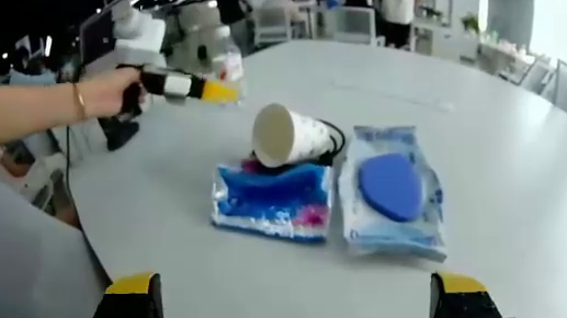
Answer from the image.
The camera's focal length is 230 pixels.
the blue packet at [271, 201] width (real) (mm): 66
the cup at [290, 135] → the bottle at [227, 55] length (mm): 281
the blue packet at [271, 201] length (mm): 131
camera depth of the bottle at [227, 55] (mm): 401
